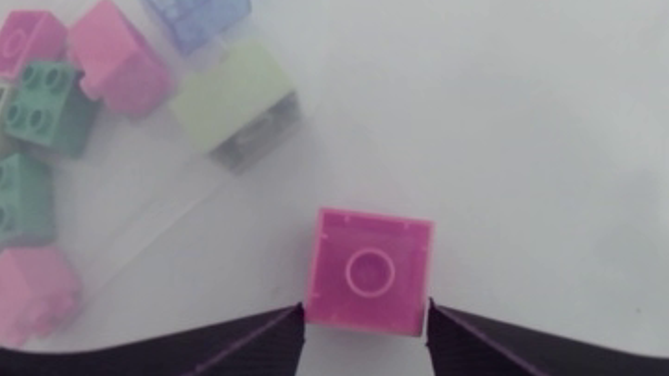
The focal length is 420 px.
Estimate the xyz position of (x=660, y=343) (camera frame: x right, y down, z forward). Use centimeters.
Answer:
(12.3, 5.8, 11.6)

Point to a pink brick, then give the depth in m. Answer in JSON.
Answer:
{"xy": [119, 54], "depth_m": 0.119}

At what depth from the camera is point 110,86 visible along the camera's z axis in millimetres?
126

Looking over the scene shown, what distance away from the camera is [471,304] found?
12.6cm

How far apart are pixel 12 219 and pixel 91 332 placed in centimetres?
5.4

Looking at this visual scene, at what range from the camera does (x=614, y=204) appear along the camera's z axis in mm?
128

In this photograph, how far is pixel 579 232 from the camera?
0.127m

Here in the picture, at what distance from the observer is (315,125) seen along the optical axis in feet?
0.461

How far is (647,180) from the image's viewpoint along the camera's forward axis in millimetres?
128

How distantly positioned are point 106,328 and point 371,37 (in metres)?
0.144

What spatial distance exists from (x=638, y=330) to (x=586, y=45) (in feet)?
0.373

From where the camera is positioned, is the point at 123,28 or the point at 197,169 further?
the point at 197,169

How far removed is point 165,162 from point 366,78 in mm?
77

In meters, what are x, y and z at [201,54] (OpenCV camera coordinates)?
(-0.051, -0.051, 0.149)

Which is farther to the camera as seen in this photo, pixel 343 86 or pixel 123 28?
pixel 343 86

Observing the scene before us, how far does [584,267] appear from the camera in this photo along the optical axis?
4.91 inches

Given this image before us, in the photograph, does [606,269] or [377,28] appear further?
[377,28]

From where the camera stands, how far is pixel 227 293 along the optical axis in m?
0.132

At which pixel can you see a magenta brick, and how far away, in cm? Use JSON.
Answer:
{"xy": [377, 275], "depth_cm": 11.0}

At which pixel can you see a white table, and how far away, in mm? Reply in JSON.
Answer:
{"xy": [623, 125], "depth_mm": 133}
